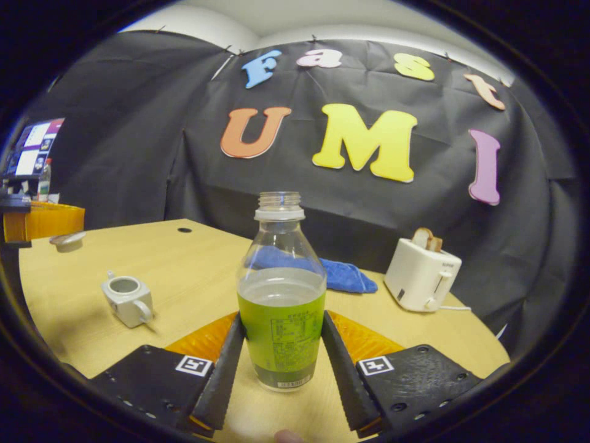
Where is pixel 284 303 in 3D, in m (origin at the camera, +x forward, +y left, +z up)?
(0.098, 0.005, -0.050)

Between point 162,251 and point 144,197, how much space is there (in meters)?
0.637

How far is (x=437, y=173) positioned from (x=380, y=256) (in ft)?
1.251

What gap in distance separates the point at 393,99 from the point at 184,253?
3.218ft

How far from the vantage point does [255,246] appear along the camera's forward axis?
11.8 cm

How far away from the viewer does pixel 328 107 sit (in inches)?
26.39

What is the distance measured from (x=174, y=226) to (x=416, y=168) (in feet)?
3.237

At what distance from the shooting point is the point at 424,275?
1.162ft

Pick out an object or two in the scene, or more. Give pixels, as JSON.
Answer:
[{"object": "water bottle", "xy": [282, 307]}]

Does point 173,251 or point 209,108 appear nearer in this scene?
point 173,251

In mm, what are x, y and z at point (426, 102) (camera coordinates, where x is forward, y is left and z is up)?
(521, -546, 554)

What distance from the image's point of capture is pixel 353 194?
63.3 cm

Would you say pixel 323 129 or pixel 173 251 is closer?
pixel 173 251

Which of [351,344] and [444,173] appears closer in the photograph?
[351,344]

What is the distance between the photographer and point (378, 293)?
47.2 cm

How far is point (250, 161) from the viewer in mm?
778

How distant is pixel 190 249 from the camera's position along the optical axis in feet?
1.731

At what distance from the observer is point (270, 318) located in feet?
0.323
